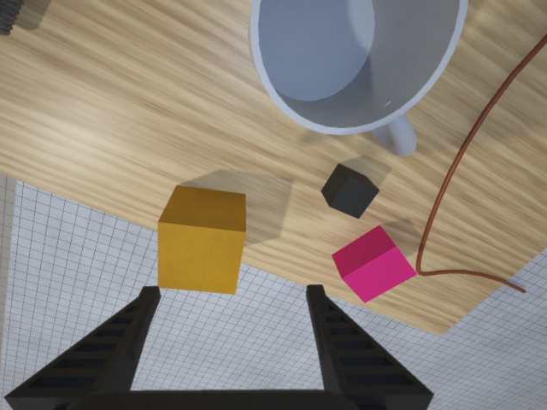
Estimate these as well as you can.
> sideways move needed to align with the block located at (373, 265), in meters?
Best guess: 0.103 meters right.
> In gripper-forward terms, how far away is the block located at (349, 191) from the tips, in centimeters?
Still 9.4 centimeters.
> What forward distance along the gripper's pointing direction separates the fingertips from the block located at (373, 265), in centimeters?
9.1 centimeters ahead.
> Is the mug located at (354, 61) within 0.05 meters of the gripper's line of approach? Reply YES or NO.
NO
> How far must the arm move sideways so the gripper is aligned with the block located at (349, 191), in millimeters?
75 millimeters right.
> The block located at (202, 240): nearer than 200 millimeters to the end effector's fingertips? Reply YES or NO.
YES
